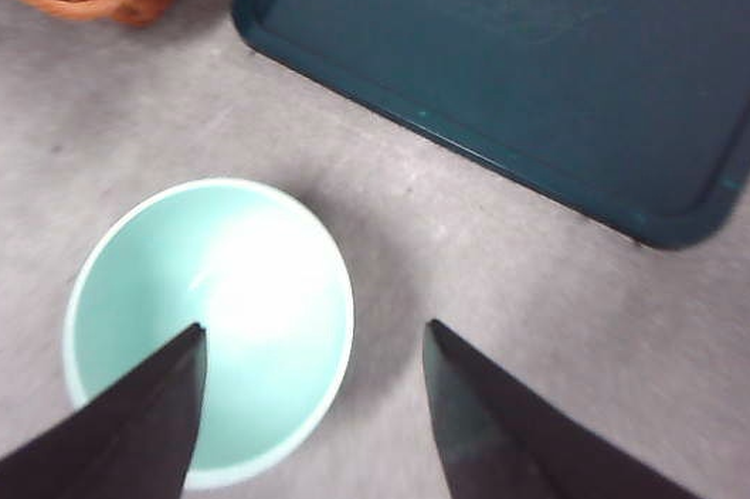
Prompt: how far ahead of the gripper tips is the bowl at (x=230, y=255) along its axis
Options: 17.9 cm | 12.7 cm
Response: 17.9 cm

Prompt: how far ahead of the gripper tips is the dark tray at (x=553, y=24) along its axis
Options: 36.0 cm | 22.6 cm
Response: 22.6 cm

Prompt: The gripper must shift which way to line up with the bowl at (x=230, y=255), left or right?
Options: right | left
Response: left

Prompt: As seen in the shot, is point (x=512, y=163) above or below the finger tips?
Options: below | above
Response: above

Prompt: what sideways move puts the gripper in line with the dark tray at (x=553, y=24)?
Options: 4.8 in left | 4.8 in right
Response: 4.8 in right

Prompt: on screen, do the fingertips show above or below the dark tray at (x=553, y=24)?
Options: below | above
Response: below

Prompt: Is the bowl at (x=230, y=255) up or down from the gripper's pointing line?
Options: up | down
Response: down

